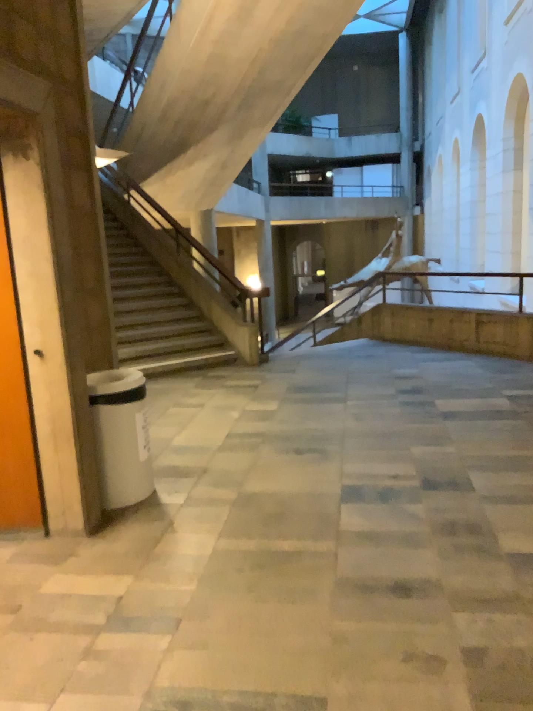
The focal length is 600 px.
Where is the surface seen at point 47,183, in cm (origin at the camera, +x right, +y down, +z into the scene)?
(-104, -78, 284)

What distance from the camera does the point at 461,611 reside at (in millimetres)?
2320

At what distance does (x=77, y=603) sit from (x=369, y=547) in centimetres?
132

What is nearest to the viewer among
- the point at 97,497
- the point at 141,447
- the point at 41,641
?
the point at 41,641

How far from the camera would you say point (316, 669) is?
2.06 m

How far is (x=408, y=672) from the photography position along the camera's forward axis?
2.02 m

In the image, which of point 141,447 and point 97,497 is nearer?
point 97,497

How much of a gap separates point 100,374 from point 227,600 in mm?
1548

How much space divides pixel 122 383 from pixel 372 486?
5.16ft

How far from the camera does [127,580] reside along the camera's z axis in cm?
267

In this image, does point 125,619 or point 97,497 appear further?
point 97,497

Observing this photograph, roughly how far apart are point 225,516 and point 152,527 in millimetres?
387

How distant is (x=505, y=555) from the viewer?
269 cm

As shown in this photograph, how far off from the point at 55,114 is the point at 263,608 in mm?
2432

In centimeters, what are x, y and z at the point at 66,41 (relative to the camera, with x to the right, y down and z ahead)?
(-120, -185, 361)

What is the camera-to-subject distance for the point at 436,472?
3.64 meters

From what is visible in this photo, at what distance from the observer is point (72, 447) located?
3037 mm

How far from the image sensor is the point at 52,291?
2.89 meters

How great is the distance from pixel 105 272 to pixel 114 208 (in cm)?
74

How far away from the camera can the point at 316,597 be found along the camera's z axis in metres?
2.46

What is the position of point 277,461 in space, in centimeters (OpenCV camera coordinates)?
(8, 76, 399)

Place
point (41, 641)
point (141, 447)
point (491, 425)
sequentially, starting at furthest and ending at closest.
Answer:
1. point (491, 425)
2. point (141, 447)
3. point (41, 641)
